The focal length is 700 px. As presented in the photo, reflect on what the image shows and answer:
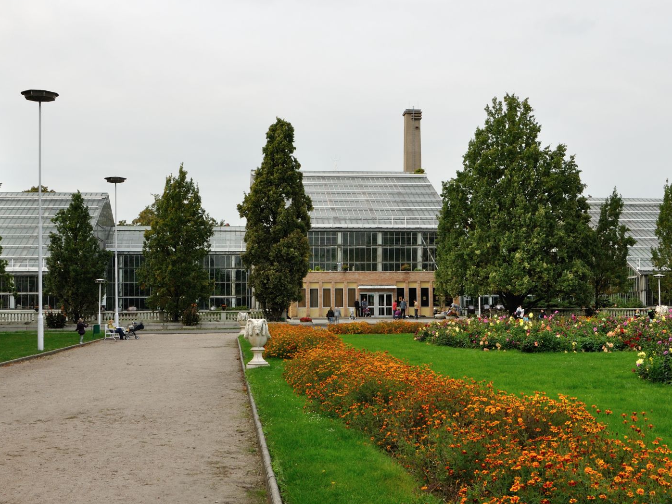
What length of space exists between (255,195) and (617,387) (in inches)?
1280

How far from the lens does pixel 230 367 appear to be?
2157cm

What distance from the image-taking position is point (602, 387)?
1299 centimetres

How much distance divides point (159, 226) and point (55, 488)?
3969 cm

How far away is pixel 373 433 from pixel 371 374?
194 cm

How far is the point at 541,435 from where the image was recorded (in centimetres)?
738

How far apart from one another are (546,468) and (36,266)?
63318mm

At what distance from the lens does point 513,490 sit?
550 cm

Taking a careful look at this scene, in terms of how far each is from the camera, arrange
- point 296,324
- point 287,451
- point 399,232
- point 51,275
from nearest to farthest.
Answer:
point 287,451
point 296,324
point 51,275
point 399,232

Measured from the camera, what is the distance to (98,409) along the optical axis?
13.2m

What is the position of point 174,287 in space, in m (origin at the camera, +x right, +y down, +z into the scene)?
(-10.62, 2.33, 45.93)

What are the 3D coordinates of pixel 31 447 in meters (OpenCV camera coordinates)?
(-4.27, 2.73, 9.75)

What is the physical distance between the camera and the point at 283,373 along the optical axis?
17.0 m

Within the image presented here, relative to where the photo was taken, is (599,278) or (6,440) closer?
(6,440)

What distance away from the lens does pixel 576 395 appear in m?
12.0

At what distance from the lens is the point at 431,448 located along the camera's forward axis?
7.29 m

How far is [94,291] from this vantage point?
48081mm

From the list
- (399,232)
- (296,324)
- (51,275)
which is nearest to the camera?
(296,324)

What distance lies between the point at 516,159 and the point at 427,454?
35.4 meters

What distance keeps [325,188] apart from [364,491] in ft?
217

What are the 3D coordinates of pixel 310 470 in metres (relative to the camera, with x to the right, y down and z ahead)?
(-0.29, 2.41, 7.69)

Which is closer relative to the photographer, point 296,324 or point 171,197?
point 296,324

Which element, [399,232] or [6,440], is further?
[399,232]
